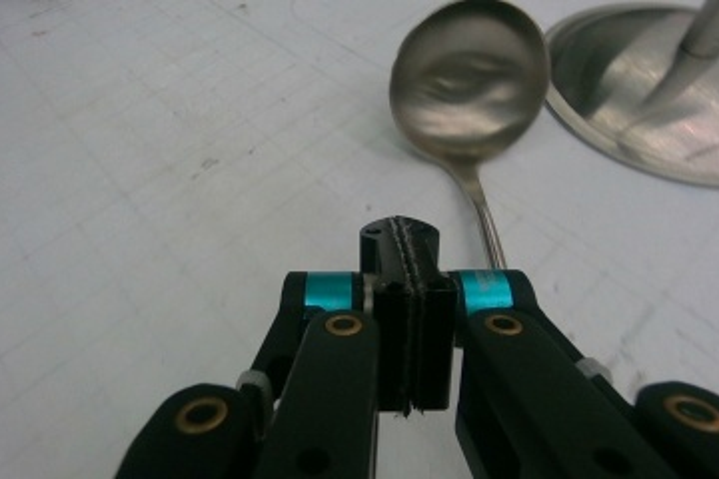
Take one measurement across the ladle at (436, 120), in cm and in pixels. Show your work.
Physical size ≈ 5.6 cm
Endpoints: (393, 110), (515, 139)
Size in pixels = √((515 - 393)² + (139 - 110)²) = 125 px
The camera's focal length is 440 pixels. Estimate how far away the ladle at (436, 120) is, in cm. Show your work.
Distance = focal length · physical size / size in pixels = 440 · 5.6 / 125 = 19.7 cm
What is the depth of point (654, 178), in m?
0.192
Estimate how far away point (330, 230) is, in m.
0.186
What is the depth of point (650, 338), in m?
0.152
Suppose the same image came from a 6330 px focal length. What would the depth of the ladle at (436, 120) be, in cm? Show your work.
Distance = focal length · physical size / size in pixels = 6330 · 5.6 / 125 = 283.6 cm
